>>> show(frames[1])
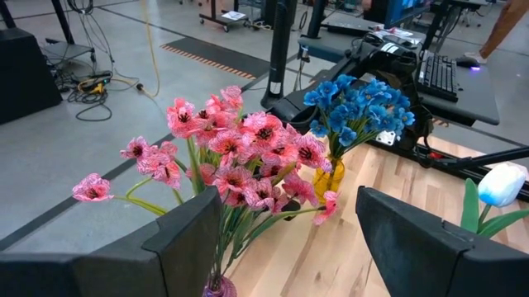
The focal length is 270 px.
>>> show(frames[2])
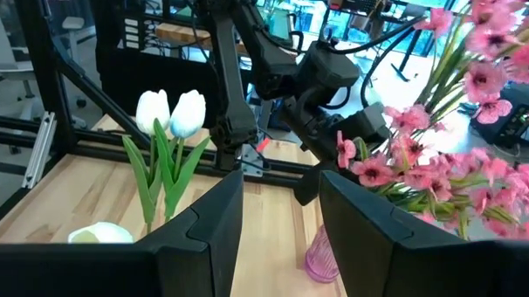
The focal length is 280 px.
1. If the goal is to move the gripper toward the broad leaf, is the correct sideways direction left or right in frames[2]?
left
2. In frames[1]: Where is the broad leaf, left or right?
right
